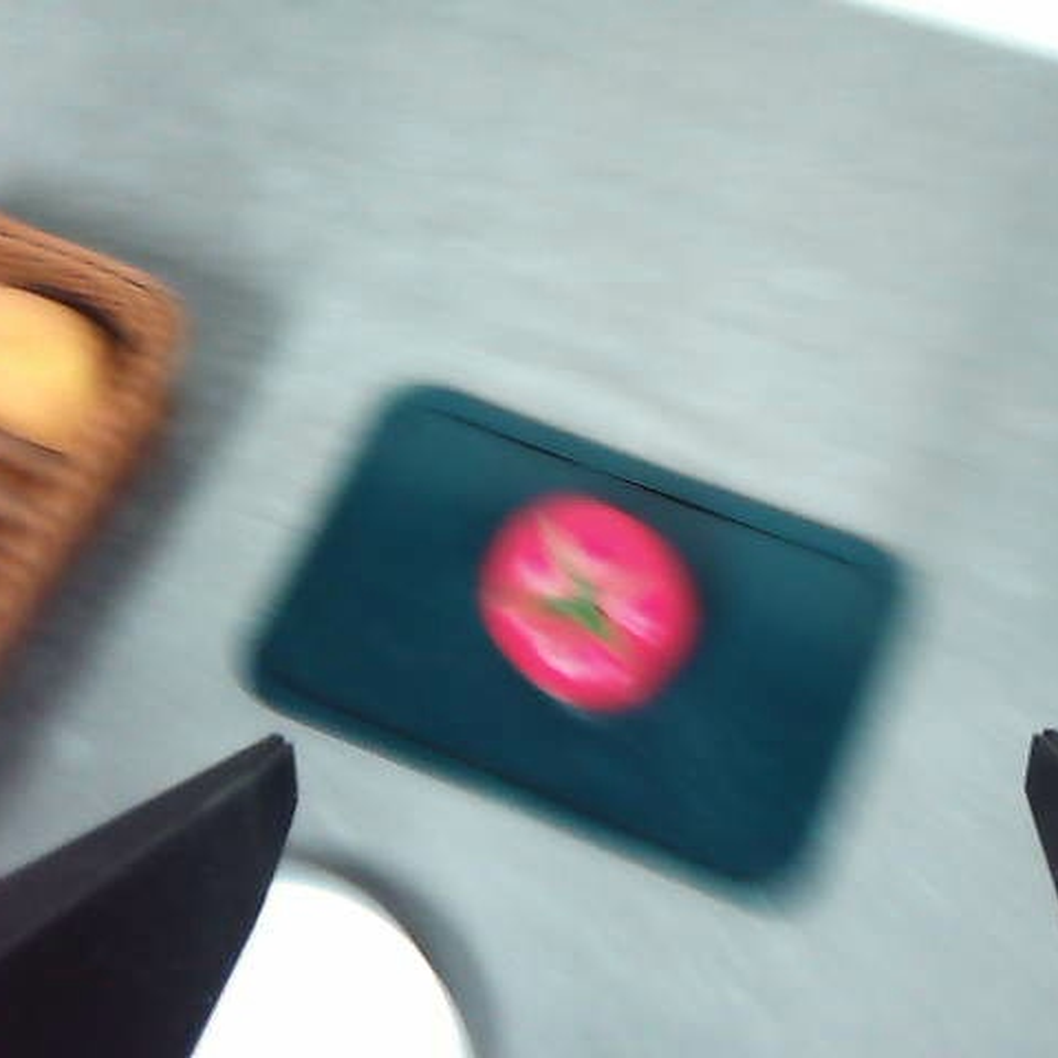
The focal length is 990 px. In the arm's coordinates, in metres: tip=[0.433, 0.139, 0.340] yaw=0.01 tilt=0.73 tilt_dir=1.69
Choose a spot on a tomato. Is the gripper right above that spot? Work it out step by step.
Tomato: pixel (589, 602)
Going straight down, the gripper lands at: (727, 859)
Offset right in the picture ≈ -0.048 m
Offset up in the picture ≈ 0.087 m
Picture right, in the arm's axes = (cos(yaw), sin(yaw)) = (cos(0.01), sin(0.01)) = (1.000, 0.010)
Picture up, in the arm's axes = (-sin(yaw), cos(yaw)) = (-0.010, 1.000)
Move = offset right * picture right + offset up * picture up = -0.048 * (1.000, 0.010) + 0.087 * (-0.010, 1.000) = (-0.049, 0.087) m
New position = tip + move = (0.433, 0.139) + (-0.049, 0.087) = (0.384, 0.226) m
Distance to move = sqrt((-0.049)^2 + 0.087^2) = 0.100 m
Lined up (within 0.02 m)? 0.100 >= 0.02, so no
